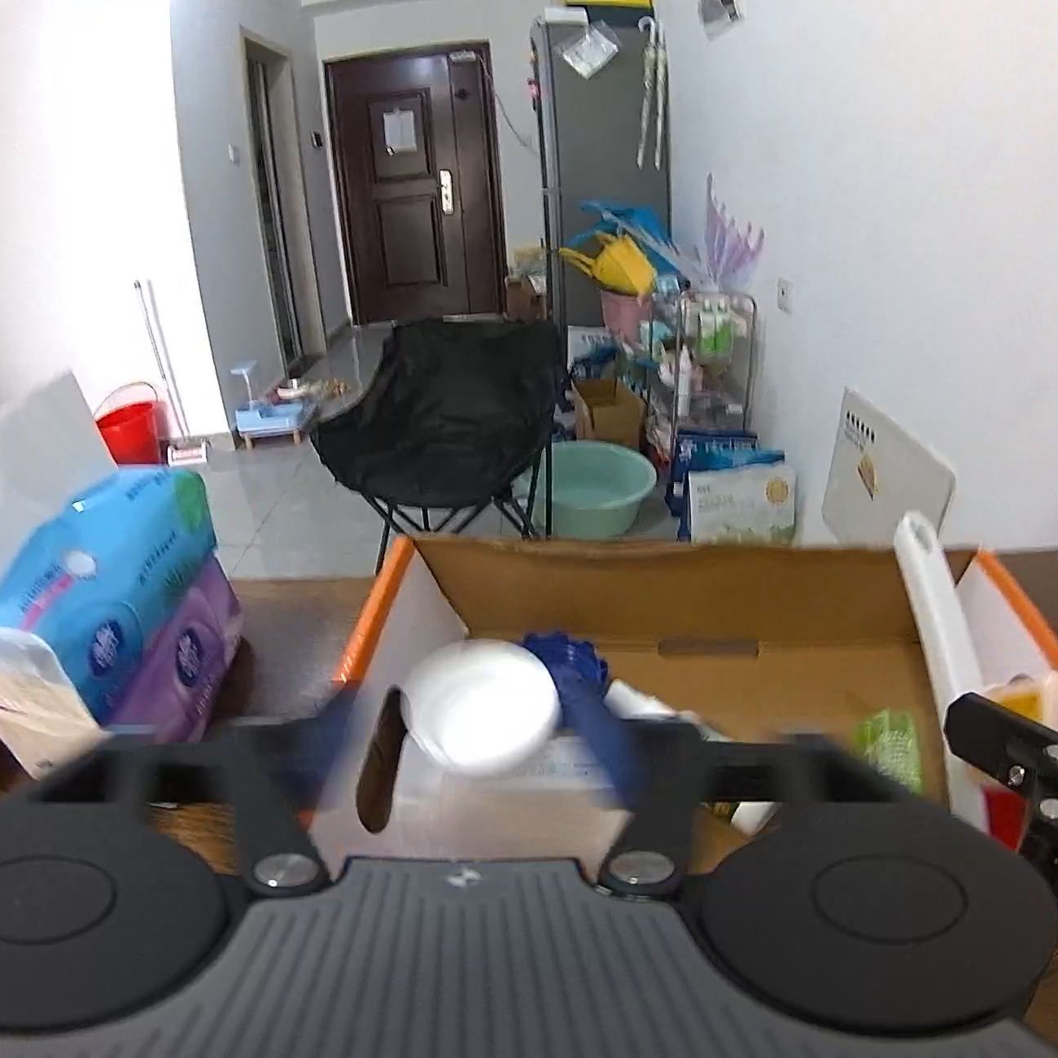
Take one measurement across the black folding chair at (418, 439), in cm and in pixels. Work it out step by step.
Actual span ≈ 53.6 cm
Edge pixels: (320, 460), (554, 412)
Apparent span = √((554 - 320)² + (460 - 412)²) = 239 px
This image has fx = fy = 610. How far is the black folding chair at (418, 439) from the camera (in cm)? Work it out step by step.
Depth = focal length · actual span / apparent span = 610 · 53.6 / 239 = 136.8 cm
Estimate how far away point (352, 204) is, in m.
3.830
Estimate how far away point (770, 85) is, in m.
1.143
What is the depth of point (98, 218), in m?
1.934
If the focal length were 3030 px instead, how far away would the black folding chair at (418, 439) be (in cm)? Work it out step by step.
Depth = focal length · actual span / apparent span = 3030 · 53.6 / 239 = 679.5 cm
